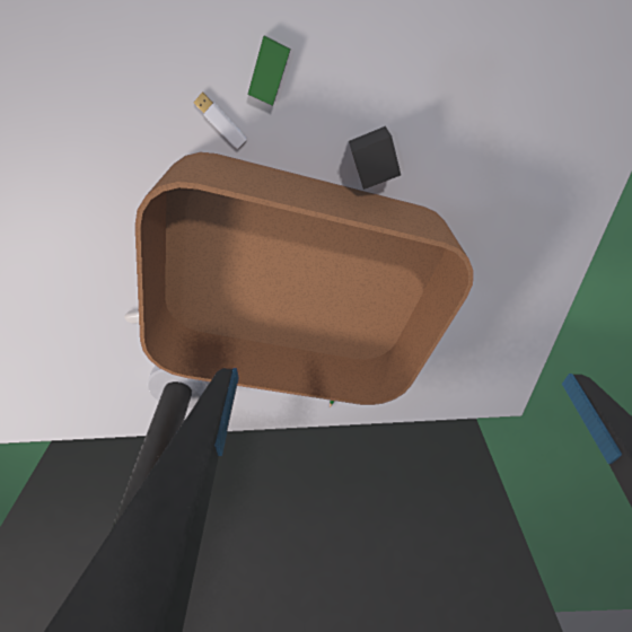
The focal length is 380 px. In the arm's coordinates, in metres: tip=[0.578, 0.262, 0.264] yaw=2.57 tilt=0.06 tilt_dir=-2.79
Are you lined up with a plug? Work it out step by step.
Plug: pixel (220, 120)
Going straight down, the gripper lands at: (338, 125)
Error right in the picture ~ -0.107 m
Error up in the picture ~ 0.006 m
Picture right, in the arm's axes = (cos(yaw), sin(yaw)) = (cos(2.57), sin(2.57)) = (-0.841, 0.541)
Picture up, in the arm's axes = (-sin(yaw), cos(yaw)) = (-0.541, -0.841)
Move = error right * picture right + error up * picture up = -0.107 * (-0.841, 0.541) + 0.006 * (-0.541, -0.841) = (0.087, -0.063) m
New position = tip + move = (0.578, 0.262) + (0.087, -0.063) = (0.665, 0.199) m
Distance to move = sqrt(0.087**2 + (-0.063)**2) = 0.107 m
Lined up (within 0.02 m)? 0.107 >= 0.02, so no
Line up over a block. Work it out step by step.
Block: pixel (375, 157)
Going straight down, the gripper lands at: (338, 125)
Error right in the picture ~ 0.031 m
Error up in the picture ~ -0.017 m
Picture right, in the arm's axes = (cos(yaw), sin(yaw)) = (cos(2.57), sin(2.57)) = (-0.841, 0.541)
Picture up, in the arm's axes = (-sin(yaw), cos(yaw)) = (-0.541, -0.841)
Move = error right * picture right + error up * picture up = 0.031 * (-0.841, 0.541) + (-0.017) * (-0.541, -0.841) = (-0.017, 0.031) m
New position = tip + move = (0.578, 0.262) + (-0.017, 0.031) = (0.561, 0.293) m
Distance to move = sqrt((-0.017)**2 + 0.031**2) = 0.035 m
Already lined up (within 0.02 m)? 0.035 >= 0.02, so no
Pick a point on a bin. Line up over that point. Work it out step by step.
Bin: pixel (292, 281)
Going straight down, the gripper lands at: (338, 125)
Error right in the picture ~ -0.047 m
Error up in the picture ~ -0.172 m
Picture right, in the arm's axes = (cos(yaw), sin(yaw)) = (cos(2.57), sin(2.57)) = (-0.841, 0.541)
Picture up, in the arm's axes = (-sin(yaw), cos(yaw)) = (-0.541, -0.841)
Move = error right * picture right + error up * picture up = -0.047 * (-0.841, 0.541) + (-0.172) * (-0.541, -0.841) = (0.133, 0.119) m
New position = tip + move = (0.578, 0.262) + (0.133, 0.119) = (0.711, 0.381) m
Distance to move = sqrt(0.133**2 + 0.119**2) = 0.178 m
Already lined up (within 0.02 m)? 0.178 >= 0.02, so no
